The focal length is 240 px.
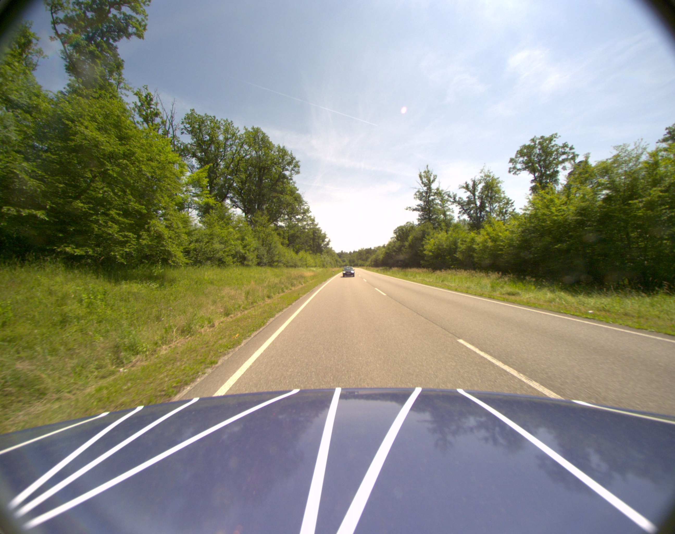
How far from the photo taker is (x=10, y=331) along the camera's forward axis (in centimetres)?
459

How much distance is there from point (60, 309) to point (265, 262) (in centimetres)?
2040

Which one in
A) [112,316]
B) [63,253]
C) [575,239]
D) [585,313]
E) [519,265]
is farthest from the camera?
[519,265]

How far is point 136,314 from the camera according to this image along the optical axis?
6.51 m

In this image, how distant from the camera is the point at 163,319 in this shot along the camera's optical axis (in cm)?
681

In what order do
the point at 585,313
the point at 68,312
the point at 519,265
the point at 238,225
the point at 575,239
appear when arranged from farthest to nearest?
the point at 238,225 → the point at 519,265 → the point at 575,239 → the point at 585,313 → the point at 68,312

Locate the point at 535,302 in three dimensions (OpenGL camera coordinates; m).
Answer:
(8.83, -1.45, -10.64)

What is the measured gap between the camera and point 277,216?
44.0m

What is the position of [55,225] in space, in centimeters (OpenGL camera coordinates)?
(-870, 136, -728)

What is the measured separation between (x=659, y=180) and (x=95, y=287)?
22704 millimetres

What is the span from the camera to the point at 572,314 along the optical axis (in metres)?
7.42

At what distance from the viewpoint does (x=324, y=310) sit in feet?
30.3

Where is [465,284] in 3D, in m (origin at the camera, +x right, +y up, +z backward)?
(9.79, -1.13, -18.32)

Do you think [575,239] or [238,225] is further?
[238,225]

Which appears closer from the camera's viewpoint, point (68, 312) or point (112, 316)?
point (68, 312)

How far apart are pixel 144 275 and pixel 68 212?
3.13 metres

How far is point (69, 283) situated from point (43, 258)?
82.8 inches

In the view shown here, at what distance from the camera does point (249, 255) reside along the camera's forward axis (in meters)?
21.6

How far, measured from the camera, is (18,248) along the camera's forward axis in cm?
751

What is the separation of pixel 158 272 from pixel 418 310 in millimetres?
11535

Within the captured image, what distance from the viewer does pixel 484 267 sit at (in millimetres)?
25406

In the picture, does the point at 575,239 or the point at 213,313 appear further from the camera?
the point at 575,239

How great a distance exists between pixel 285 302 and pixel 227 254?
9947 millimetres
